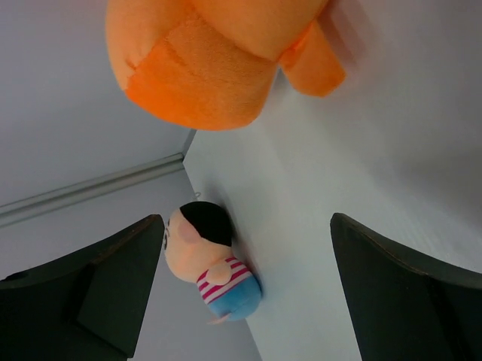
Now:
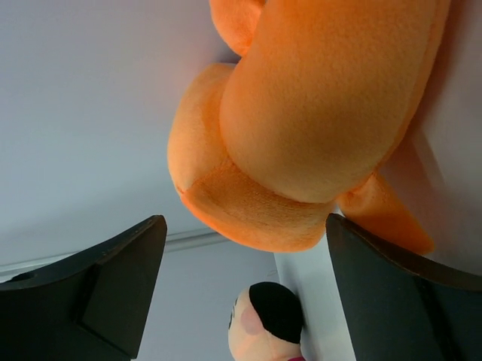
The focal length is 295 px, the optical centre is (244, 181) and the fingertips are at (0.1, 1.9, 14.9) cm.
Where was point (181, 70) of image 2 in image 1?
out of view
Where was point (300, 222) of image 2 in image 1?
[253, 80]
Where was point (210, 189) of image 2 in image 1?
[174, 47]
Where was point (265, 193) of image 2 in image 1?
[228, 45]
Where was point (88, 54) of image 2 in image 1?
out of view
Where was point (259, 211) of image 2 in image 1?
[222, 66]
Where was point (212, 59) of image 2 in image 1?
out of view
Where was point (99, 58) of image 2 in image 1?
out of view
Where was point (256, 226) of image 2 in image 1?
[217, 85]
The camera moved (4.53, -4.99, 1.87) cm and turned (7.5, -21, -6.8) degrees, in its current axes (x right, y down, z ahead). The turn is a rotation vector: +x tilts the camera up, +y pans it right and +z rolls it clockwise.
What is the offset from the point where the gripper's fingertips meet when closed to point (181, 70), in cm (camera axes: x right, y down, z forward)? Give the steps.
In image 1: out of view, so can't triangulate
Depth by eye ≈ 17.0 cm
Right of the camera = (x − centre x) × depth ÷ focal length = (181 − 244) × 17.0 ÷ 295 = -3.6 cm
Down from the camera = (y − centre y) × depth ÷ focal length = (70 − 181) × 17.0 ÷ 295 = -6.4 cm
Offset = (right, down, depth) − fingertips = (-3.6, -6.4, 17.0) − (0.1, 1.9, 14.9) = (-3.7, -8.3, 2.1) cm
If I closed now, would that point be between the fingertips? no
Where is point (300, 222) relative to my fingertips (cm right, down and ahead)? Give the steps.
In image 1: (253, 80)
Lens distortion: small
Corrected for the turn = (253, 80) rotated by (-7.5, 21, 6.8) degrees = (376, 123)
Disparity in y = 123 − 222 = -99 px
Pixels from centre = 123 − 181 = -58 px
Depth = (focal length × move down − pixels from centre × move ahead) ÷ disparity = (295 × (-4.99) − (-58) × 1.87) ÷ (-99) = (-1472.05 − (-108.46)) ÷ (-99) = -1363.59 ÷ (-99) = 13.8 cm
Right of the camera = (x − centre x) × depth ÷ focal length = (300 − 244) × 13.8 ÷ 295 = 2.6 cm
Down from the camera = (y − centre y) × depth ÷ focal length = (222 − 181) × 13.8 ÷ 295 = 1.9 cm
Offset = (right, down, depth) − fingertips = (2.6, 1.9, 13.8) − (0.1, 1.9, 14.9) = (2.5, 0.0, -1.1) cm
If I closed now, would that point be between the fingertips? maybe
